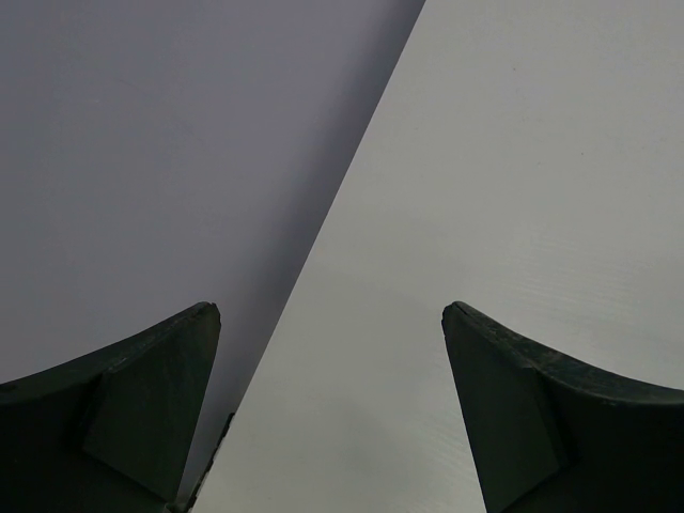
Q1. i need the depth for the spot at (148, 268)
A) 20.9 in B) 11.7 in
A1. B

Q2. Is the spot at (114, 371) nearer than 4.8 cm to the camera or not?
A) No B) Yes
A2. A

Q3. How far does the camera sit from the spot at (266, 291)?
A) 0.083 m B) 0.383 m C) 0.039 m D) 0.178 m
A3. B

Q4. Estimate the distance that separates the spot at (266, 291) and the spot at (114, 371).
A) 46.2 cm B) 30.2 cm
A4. B

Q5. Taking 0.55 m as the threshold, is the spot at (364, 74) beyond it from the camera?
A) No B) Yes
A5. A

